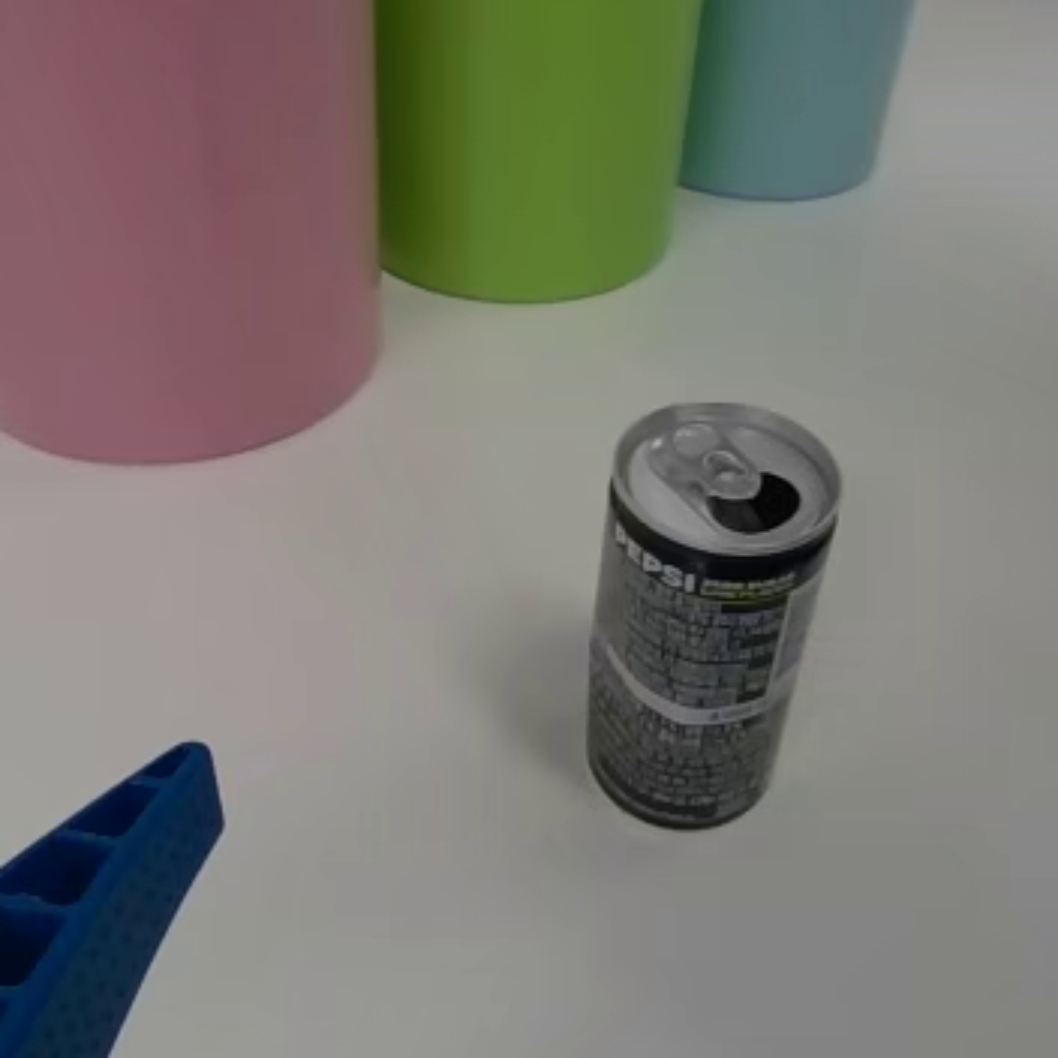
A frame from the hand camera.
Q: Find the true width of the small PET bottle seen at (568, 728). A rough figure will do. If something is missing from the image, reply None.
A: None
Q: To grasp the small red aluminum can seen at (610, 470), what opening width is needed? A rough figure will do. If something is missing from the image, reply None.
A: None
